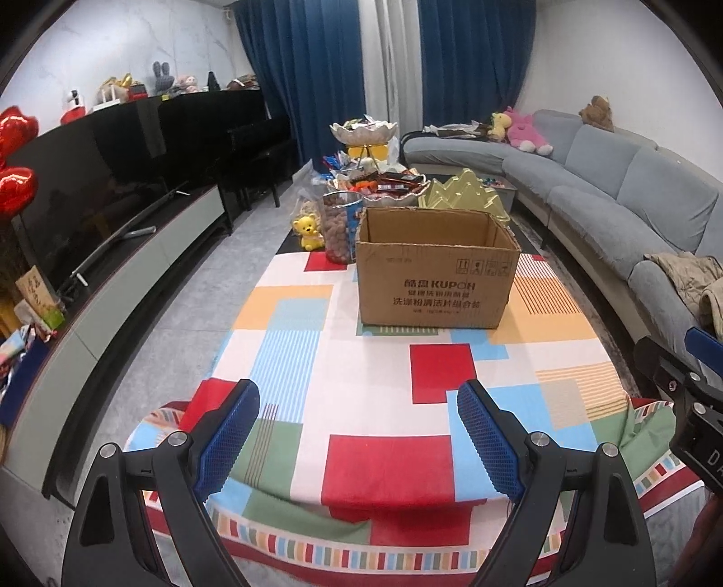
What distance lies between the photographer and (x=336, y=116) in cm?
217.9

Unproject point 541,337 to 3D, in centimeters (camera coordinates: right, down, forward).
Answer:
(31.0, 5.2, 39.7)

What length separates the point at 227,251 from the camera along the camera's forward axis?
5.151 feet

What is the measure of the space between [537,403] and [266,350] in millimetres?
417

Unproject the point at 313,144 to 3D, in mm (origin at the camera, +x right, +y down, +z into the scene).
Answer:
(-439, -1596, 2374)

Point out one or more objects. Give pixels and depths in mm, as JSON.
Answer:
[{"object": "open cardboard box", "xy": [435, 275], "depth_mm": 364}, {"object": "snacks", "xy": [383, 184], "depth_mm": 643}, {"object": "patterned tablecloth", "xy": [383, 457], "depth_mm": 290}]

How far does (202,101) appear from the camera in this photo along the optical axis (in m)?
1.287

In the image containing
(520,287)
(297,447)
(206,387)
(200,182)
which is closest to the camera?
(297,447)

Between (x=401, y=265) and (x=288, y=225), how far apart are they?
157.5cm

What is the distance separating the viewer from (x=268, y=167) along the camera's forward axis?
1.848 m

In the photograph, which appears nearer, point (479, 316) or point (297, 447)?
point (297, 447)

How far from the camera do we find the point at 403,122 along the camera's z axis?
7.290ft

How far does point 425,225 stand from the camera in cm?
46.3

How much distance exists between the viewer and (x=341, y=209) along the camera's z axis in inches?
20.14

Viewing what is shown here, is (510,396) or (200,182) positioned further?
(200,182)

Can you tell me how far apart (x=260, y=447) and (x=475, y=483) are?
263 mm

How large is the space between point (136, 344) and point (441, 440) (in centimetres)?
136.3

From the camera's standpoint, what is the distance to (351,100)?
2064 mm
